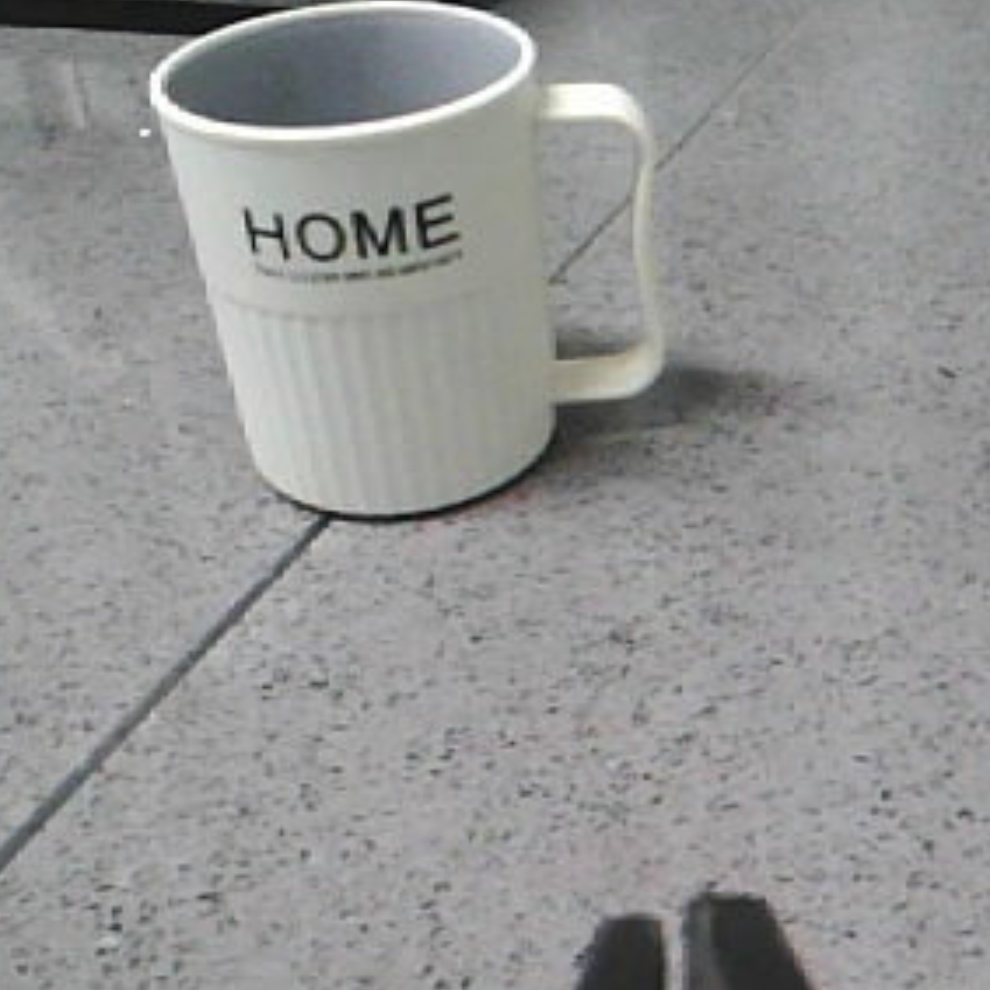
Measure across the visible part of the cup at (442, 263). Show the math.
True size ≈ 11.6 cm
Edges: (368, 1), (503, 479)
Apparent size = √((503 - 368)² + (479 - 1)²) = 497 px
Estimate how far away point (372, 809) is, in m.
0.324
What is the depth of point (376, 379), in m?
0.378
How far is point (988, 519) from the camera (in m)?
0.392
